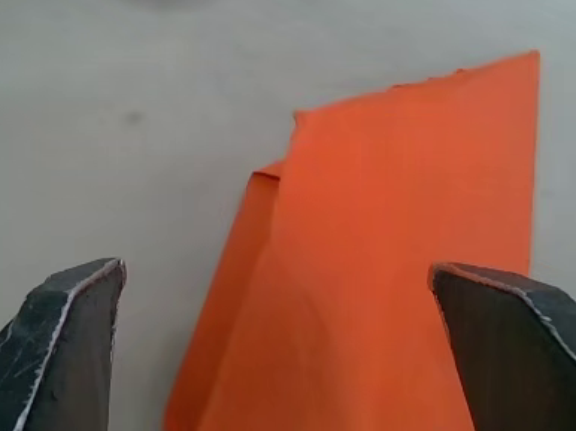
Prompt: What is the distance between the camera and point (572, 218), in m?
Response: 0.151 m

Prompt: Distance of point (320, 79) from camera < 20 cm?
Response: Yes

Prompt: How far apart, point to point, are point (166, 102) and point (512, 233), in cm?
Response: 9.6 cm

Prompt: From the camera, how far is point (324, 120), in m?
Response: 0.160 m

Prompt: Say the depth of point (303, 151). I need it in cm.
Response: 15.5 cm

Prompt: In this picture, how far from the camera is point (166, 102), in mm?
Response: 160 mm

